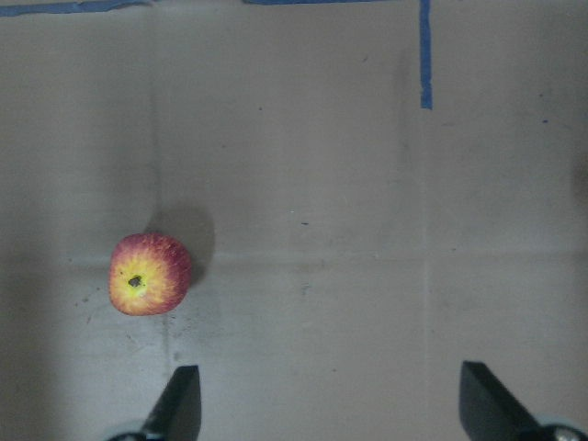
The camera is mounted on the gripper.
the apple along-axis distance ahead of gripper (meters): 0.168
left or right from the jaws to the apple: left
